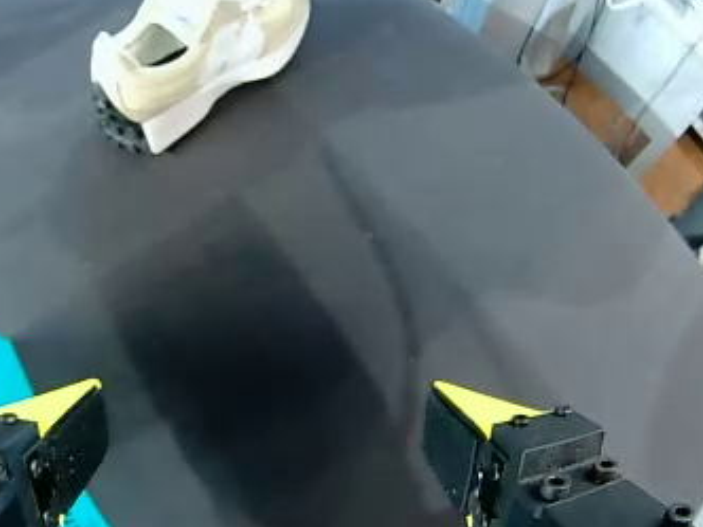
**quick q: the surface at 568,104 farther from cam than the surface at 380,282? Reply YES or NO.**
YES

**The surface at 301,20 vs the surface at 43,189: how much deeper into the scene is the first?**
The surface at 301,20 is farther by 3.1 inches.

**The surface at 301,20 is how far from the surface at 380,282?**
Approximately 11.6 inches.

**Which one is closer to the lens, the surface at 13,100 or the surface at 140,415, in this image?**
I'd say the surface at 140,415.

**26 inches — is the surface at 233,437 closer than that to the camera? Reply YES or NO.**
YES

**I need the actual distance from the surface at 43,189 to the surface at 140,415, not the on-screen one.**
I get 9.5 inches.

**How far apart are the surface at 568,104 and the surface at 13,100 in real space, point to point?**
It's about 53.5 inches.

